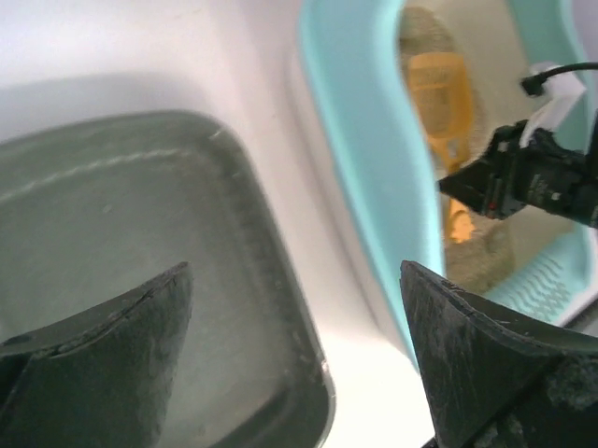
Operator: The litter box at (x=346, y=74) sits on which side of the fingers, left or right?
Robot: Looks like right.
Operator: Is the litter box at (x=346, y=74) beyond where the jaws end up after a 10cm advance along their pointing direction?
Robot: yes
